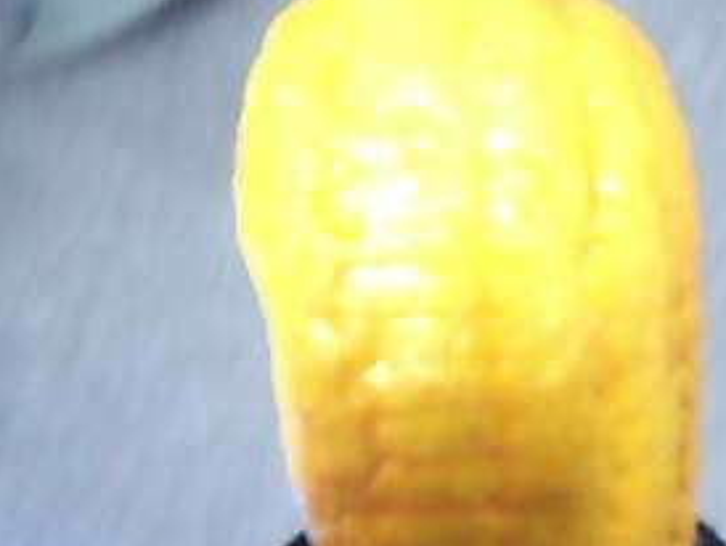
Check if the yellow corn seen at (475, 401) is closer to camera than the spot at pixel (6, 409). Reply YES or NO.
YES
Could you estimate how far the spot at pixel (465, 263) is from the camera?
The spot at pixel (465, 263) sits about 94 millimeters away.
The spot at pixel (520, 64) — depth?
The spot at pixel (520, 64) sits about 97 millimeters away.
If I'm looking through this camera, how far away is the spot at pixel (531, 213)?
It's roughly 94 millimeters from the lens.
